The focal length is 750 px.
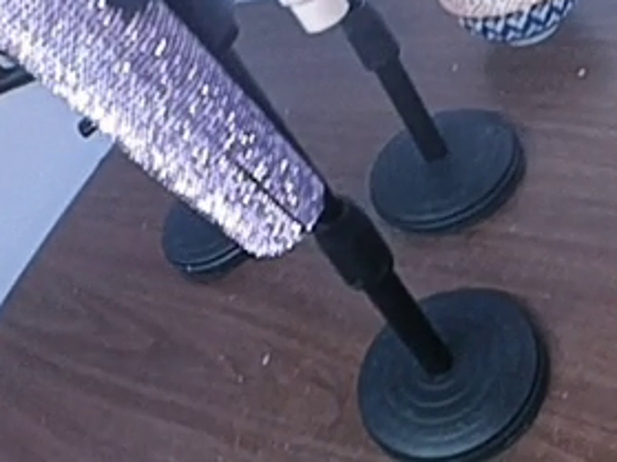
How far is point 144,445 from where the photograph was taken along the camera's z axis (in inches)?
19.57

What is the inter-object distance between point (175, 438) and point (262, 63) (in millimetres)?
409

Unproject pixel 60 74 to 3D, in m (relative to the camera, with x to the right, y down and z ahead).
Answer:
(-0.067, -0.042, 0.194)

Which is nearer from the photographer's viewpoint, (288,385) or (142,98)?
(142,98)

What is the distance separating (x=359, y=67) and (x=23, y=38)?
502 millimetres

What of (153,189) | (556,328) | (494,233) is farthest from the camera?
(153,189)

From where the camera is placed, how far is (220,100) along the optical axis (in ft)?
0.738

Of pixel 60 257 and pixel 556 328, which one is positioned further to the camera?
pixel 60 257

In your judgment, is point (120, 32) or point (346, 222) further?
point (346, 222)

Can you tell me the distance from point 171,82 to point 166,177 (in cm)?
3.4

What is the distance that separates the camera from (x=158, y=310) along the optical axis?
57.9 centimetres

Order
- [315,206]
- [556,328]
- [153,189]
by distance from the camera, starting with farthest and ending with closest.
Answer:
[153,189] > [556,328] > [315,206]

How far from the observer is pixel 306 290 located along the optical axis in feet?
1.679

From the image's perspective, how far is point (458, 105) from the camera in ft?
1.834

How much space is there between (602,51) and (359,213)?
31.1cm

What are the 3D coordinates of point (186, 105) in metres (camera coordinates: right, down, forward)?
(-0.036, -0.037, 0.217)

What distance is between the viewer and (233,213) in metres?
0.246

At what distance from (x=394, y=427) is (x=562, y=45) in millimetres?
333

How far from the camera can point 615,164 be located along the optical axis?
1.465 ft

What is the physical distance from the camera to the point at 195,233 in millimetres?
606

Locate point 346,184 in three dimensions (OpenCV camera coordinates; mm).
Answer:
(28, -35, 563)

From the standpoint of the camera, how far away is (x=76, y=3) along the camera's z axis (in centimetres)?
18.4

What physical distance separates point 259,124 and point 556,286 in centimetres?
24.2
